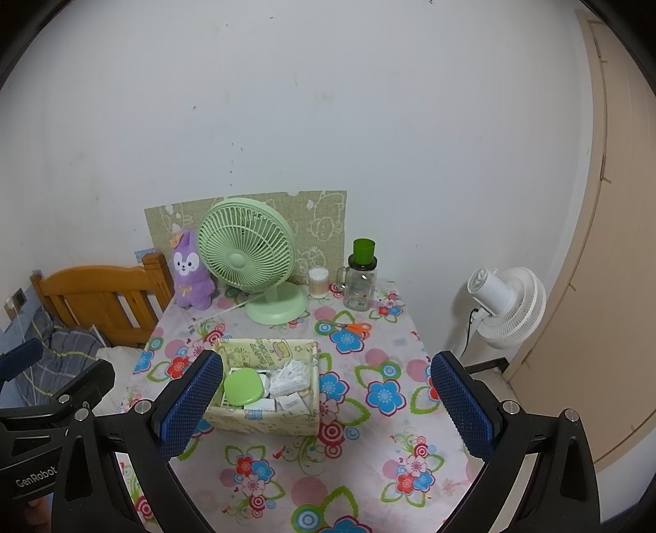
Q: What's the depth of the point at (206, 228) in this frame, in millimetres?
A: 448 mm
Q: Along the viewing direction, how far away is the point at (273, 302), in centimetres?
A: 65.9 cm
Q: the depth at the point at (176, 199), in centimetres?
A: 58.7 cm
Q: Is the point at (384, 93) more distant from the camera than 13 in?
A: Yes
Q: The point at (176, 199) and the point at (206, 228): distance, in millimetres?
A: 260 mm
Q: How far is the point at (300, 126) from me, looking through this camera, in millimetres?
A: 526 mm
